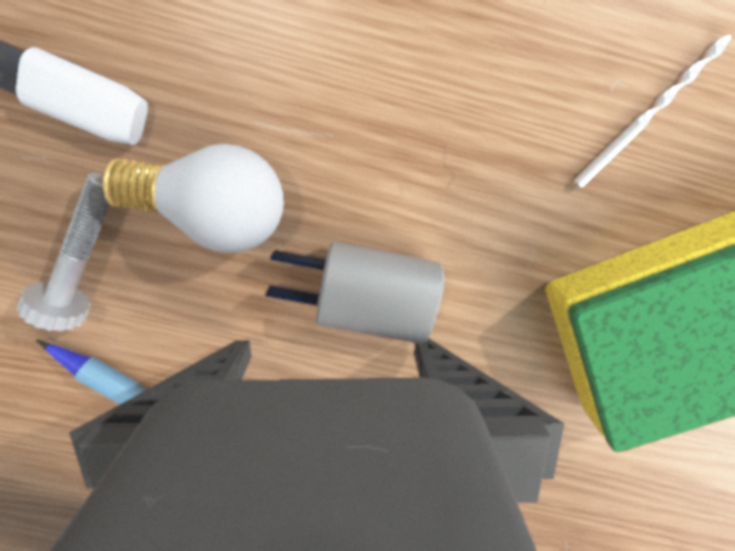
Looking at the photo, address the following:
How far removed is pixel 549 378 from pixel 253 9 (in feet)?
0.53

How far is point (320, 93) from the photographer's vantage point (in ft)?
0.42

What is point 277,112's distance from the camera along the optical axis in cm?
12.9

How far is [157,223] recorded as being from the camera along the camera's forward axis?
0.465 feet

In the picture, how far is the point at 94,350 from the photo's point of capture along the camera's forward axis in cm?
16.0

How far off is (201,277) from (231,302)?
0.044 feet

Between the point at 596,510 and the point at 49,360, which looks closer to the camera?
the point at 49,360

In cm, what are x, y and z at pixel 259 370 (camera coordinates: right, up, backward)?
(-4.2, -3.7, -16.4)

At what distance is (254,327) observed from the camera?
15.7 centimetres

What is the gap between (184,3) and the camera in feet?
0.39

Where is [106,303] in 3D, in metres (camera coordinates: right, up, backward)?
(-0.093, -0.010, -0.153)

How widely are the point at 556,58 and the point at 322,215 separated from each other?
0.08m

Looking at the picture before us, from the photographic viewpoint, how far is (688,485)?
187mm

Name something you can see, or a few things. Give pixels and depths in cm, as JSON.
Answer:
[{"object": "plug", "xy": [369, 292], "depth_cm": 12.8}, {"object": "bulb", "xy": [204, 195], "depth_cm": 10.8}, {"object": "USB stick", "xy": [72, 93], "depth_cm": 11.8}, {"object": "bolt", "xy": [69, 267], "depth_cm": 13.3}, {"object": "sponge", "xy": [653, 335], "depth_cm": 13.1}]

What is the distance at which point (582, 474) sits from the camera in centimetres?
18.5

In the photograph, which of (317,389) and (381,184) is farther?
(381,184)

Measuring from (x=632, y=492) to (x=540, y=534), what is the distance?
0.148 ft
